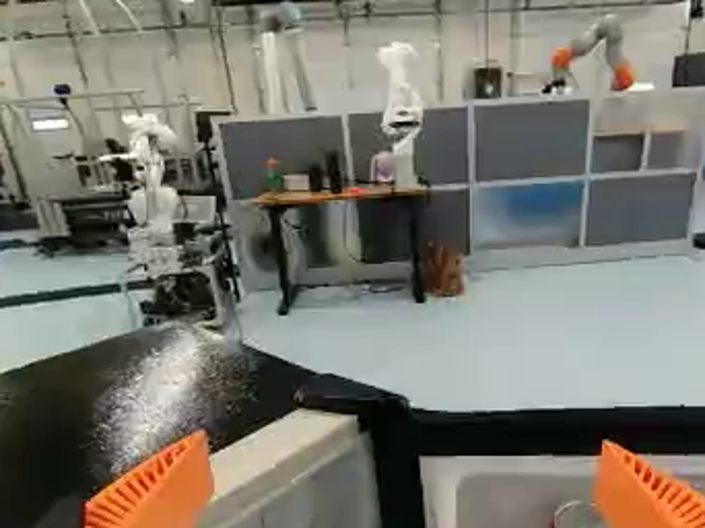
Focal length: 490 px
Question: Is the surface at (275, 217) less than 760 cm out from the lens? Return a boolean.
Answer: True

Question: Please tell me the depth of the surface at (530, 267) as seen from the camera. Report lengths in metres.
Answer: The surface at (530, 267) sits about 3.834 m away.

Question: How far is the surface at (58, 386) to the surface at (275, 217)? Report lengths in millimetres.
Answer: Straight line: 2701 mm.

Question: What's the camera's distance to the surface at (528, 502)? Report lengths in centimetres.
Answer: It's about 36.4 cm away.

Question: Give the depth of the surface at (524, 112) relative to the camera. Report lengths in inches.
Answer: I'd say 140.5 in.

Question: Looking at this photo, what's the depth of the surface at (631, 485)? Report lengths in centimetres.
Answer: Close to 13.8 cm.

